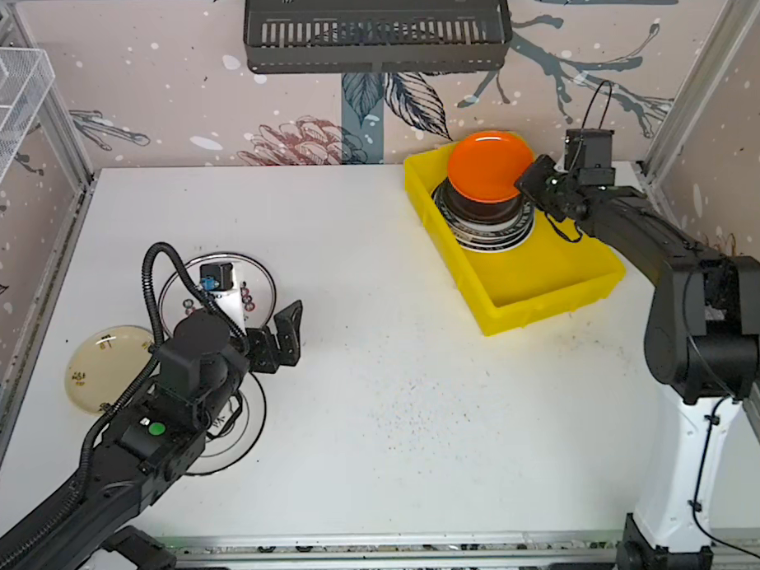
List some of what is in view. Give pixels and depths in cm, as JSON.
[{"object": "black hanging basket", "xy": [293, 27], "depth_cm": 97.2}]
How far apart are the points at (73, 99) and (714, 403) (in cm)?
113.2
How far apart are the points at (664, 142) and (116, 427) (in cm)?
114.9
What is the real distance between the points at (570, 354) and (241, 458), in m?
0.547
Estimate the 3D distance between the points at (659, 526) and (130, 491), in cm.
54.4
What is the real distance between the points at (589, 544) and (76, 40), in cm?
114.0
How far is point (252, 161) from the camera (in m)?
1.287
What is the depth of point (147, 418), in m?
0.599
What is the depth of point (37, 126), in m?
1.142
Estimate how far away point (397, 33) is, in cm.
109.4
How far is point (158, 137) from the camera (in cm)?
124.3
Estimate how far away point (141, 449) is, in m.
0.568
